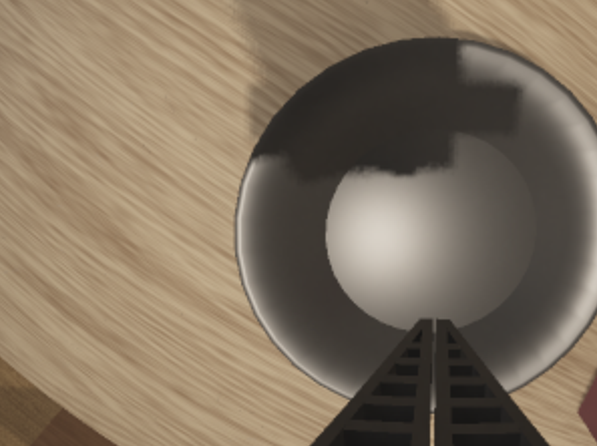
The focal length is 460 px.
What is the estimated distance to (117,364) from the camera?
237 millimetres

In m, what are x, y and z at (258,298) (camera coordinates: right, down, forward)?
(-0.017, 0.031, 0.191)

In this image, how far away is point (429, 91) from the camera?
0.166m

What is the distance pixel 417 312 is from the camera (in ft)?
0.649

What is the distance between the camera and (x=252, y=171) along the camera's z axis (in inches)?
6.95

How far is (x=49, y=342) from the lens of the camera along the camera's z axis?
24.3 centimetres

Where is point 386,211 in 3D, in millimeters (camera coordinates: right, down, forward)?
(36, -5, 188)

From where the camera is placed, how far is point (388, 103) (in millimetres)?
170

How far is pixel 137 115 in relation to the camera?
0.199 metres

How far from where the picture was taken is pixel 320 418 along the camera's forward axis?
226 millimetres

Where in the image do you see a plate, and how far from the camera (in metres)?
[429,213], 0.185 metres
